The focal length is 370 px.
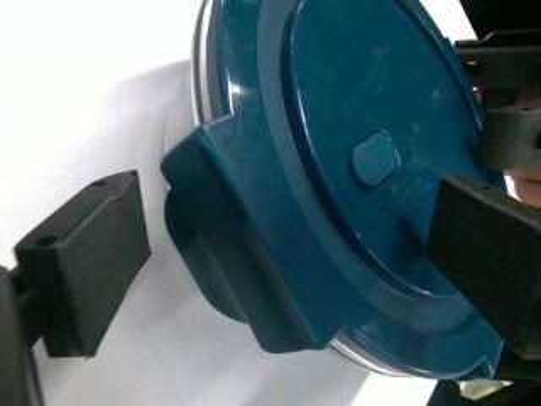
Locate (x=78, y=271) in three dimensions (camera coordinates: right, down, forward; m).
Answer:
(-0.034, 0.012, 0.064)

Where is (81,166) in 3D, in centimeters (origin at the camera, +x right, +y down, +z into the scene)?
(-6.2, -1.2, 11.9)

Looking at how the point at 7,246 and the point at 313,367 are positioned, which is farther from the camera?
the point at 313,367

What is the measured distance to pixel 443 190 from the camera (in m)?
0.09

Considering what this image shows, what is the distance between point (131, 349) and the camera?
0.11 metres

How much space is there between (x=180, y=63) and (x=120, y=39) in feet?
0.08

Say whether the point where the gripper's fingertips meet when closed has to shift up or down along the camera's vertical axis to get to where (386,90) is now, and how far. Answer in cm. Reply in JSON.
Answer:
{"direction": "up", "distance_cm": 2.8}

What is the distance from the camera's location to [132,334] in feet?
0.38

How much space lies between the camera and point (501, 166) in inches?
5.39

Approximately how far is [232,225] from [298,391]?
109 mm

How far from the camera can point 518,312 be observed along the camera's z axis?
7.2 centimetres

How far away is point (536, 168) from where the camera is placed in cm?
19.9

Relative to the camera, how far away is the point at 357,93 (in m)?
0.10

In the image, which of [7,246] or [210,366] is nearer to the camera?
[7,246]

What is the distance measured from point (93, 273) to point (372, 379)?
0.16m

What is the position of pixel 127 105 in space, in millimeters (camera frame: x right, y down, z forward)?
(-53, -36, 136)

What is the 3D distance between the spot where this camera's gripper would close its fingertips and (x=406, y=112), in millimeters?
45

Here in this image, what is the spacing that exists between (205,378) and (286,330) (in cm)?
6.9

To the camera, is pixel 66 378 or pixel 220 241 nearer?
pixel 220 241

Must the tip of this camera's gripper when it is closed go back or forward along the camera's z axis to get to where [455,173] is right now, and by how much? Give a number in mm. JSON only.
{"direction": "forward", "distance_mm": 24}

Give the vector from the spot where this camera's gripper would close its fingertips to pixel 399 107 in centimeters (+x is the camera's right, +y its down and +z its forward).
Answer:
(3.6, -2.4, 0.1)

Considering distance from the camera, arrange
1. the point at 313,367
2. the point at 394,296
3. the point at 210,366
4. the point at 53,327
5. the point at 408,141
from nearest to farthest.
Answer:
the point at 53,327 → the point at 394,296 → the point at 408,141 → the point at 210,366 → the point at 313,367

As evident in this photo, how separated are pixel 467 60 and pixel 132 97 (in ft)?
0.56

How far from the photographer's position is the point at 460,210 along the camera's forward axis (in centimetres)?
8.6

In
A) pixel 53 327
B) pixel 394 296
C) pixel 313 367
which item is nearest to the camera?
pixel 53 327

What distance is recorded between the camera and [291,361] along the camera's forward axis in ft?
0.49
